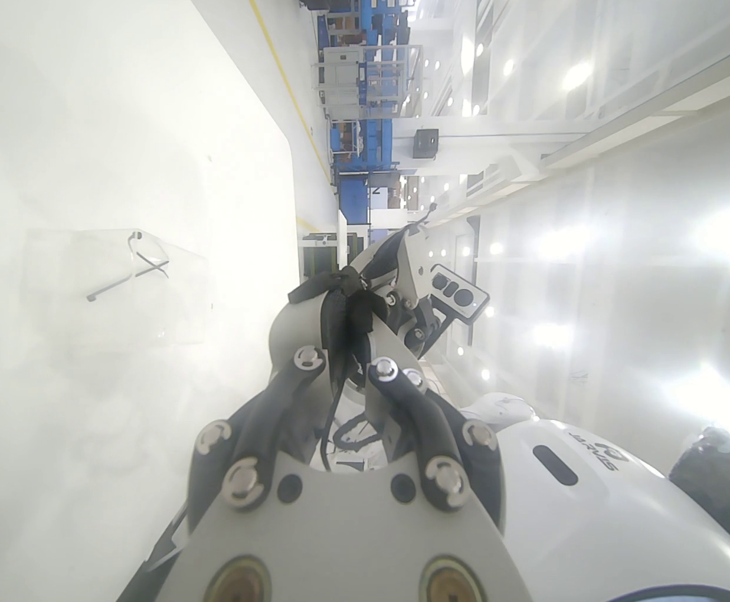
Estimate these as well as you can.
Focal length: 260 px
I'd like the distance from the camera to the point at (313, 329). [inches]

4.3 inches

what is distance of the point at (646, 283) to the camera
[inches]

135.6 inches

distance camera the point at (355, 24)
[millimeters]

4086 millimeters

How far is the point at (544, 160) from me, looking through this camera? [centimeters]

439.8 centimeters

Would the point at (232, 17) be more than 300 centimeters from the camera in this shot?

nope

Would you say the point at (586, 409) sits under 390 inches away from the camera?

yep

